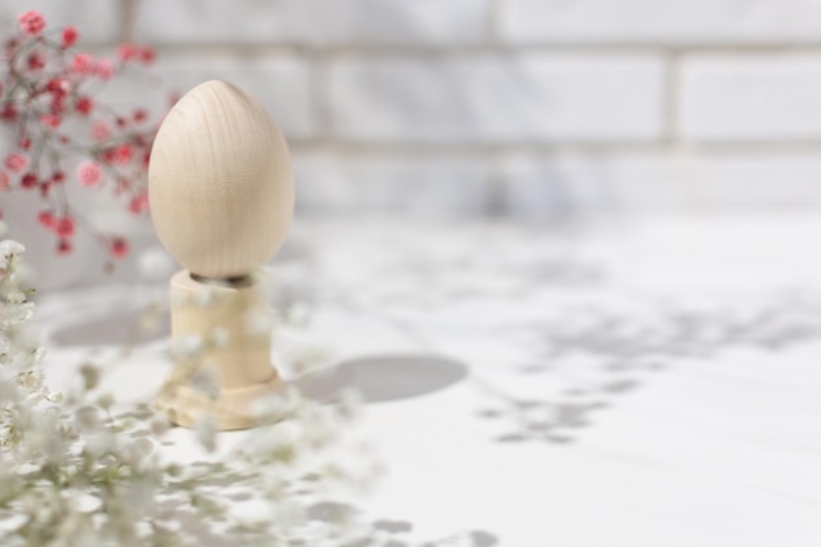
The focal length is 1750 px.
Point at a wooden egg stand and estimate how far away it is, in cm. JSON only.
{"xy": [219, 244], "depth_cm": 58.0}
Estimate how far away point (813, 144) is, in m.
0.84
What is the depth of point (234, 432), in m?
0.59
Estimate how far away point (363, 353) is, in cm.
66.5
